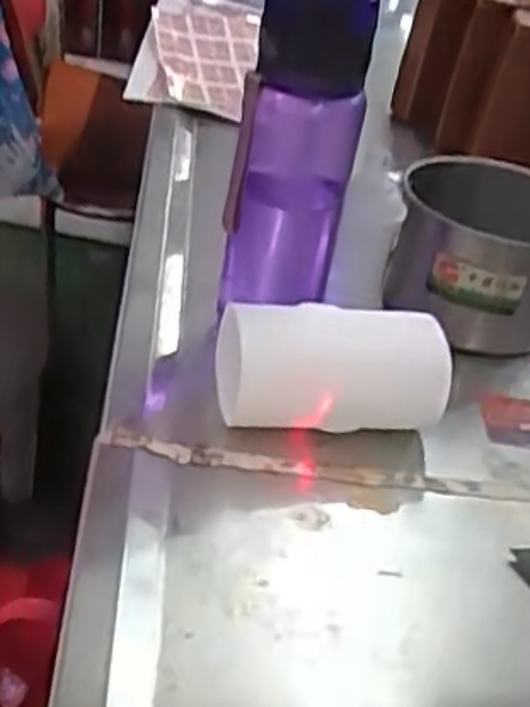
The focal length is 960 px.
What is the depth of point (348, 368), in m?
0.560
